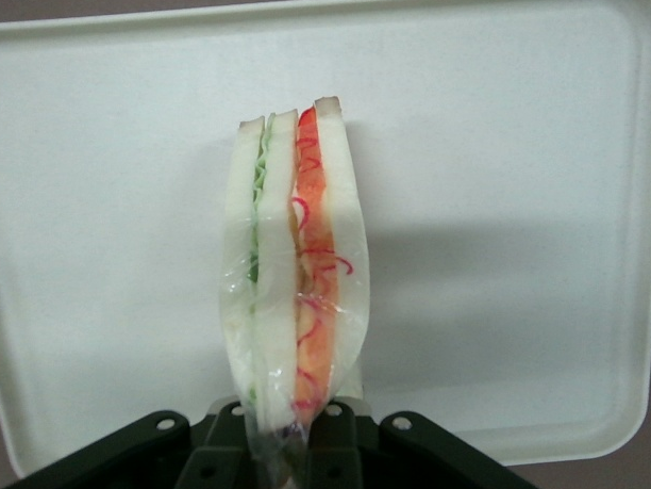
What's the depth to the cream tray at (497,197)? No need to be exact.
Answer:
23 centimetres
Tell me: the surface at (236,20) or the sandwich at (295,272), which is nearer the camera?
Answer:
the sandwich at (295,272)
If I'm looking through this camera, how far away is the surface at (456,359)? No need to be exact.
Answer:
24 centimetres
